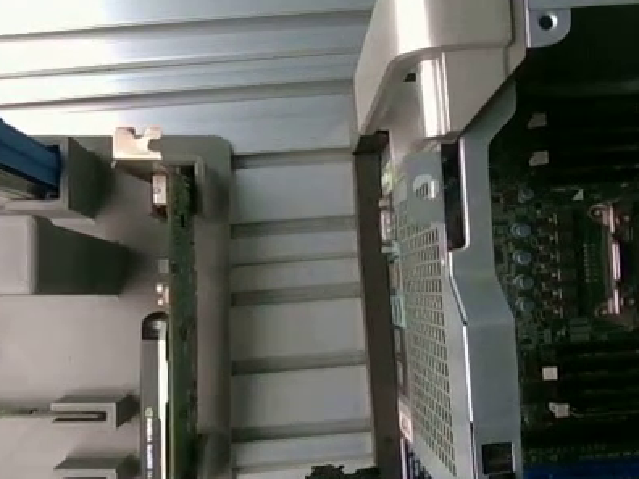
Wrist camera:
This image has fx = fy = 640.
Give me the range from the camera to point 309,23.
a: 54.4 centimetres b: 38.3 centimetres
b: 38.3 centimetres
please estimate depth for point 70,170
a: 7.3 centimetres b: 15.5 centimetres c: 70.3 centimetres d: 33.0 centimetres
d: 33.0 centimetres
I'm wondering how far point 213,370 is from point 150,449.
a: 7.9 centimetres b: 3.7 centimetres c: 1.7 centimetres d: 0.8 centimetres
a: 7.9 centimetres
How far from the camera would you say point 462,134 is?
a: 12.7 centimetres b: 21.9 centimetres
b: 21.9 centimetres
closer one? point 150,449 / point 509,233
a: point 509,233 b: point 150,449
b: point 150,449
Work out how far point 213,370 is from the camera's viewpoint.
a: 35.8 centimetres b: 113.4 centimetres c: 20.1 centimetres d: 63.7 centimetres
a: 35.8 centimetres
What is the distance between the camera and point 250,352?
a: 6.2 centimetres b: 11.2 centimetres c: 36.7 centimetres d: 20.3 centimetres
c: 36.7 centimetres
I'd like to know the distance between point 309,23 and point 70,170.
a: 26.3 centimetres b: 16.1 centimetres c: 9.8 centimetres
b: 16.1 centimetres
